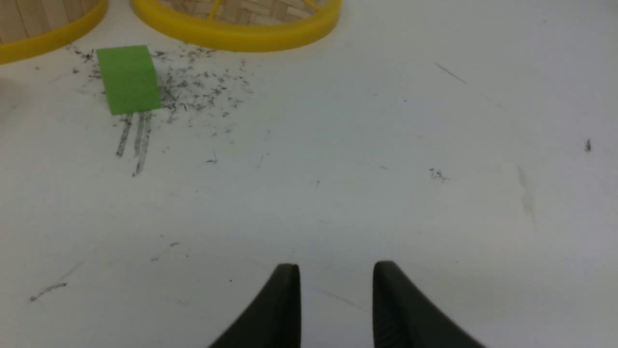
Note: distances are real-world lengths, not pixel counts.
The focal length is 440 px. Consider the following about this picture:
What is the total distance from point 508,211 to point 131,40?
28.4 centimetres

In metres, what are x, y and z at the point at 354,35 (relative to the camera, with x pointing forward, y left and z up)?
(0.377, -0.037, 0.124)

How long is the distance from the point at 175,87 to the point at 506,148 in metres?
0.225

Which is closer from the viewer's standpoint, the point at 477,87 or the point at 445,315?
the point at 445,315

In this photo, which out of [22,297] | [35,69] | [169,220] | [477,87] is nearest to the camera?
[22,297]

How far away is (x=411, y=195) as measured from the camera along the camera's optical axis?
0.251 m

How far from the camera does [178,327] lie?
0.180 m

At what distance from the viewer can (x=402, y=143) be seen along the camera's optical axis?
283 mm

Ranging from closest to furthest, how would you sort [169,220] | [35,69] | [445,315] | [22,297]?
[445,315], [22,297], [169,220], [35,69]

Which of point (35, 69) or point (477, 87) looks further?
point (477, 87)

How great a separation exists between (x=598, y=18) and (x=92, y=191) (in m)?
0.531

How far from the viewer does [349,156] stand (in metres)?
0.268

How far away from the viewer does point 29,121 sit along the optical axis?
252mm

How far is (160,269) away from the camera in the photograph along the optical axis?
0.197 metres

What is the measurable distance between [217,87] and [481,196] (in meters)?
0.184

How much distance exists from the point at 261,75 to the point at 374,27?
0.133m

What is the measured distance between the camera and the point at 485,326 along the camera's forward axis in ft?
0.256

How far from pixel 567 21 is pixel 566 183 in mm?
271

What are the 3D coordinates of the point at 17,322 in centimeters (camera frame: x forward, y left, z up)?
(17.3, 11.6, -5.7)

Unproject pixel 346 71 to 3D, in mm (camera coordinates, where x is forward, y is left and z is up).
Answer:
(334, -27, 82)

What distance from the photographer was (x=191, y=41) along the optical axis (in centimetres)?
33.2

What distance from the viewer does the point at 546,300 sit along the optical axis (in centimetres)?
10.0
